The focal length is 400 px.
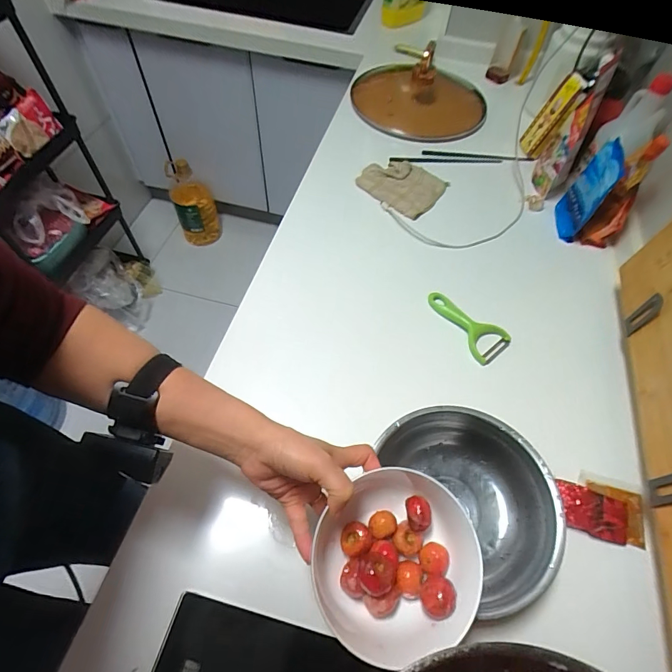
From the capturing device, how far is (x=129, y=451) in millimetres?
333

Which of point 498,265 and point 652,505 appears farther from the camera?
point 498,265

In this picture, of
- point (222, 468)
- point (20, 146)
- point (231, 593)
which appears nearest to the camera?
point (231, 593)

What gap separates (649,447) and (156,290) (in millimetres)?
1542

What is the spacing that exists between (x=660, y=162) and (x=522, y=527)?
2.140 feet

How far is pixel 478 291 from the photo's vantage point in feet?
2.666

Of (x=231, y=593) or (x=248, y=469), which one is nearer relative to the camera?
(x=248, y=469)

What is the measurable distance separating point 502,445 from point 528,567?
0.404ft

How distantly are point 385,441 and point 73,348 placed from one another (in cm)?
32.7

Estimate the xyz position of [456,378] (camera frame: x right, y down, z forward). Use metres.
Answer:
(0.308, 0.108, 1.011)

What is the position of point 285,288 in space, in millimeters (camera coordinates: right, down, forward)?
(-149, -138, 1155)

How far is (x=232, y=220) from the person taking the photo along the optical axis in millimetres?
1764

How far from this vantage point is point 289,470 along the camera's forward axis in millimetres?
326

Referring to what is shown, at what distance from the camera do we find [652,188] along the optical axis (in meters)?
0.684

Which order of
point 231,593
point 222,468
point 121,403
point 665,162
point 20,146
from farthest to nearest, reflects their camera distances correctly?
point 20,146 > point 665,162 > point 222,468 > point 231,593 > point 121,403

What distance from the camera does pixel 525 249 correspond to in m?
0.733

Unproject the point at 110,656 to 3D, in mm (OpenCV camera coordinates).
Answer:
(-218, 309, 381)

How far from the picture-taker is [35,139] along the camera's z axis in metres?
0.967

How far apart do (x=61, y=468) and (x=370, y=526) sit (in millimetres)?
362

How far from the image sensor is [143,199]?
1.809 m

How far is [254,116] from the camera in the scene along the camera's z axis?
4.282 ft

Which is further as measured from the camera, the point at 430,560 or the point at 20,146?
the point at 20,146

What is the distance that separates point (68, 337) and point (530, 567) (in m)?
0.471
